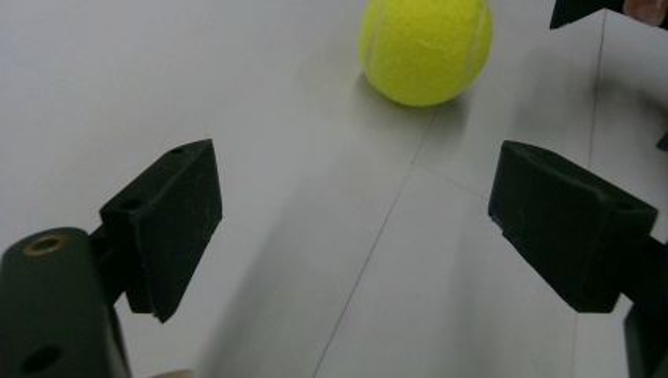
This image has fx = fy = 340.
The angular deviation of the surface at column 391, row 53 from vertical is 12 degrees.
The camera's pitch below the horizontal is 57 degrees.
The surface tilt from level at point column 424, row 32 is 51 degrees.
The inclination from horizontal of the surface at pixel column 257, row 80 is 0 degrees.
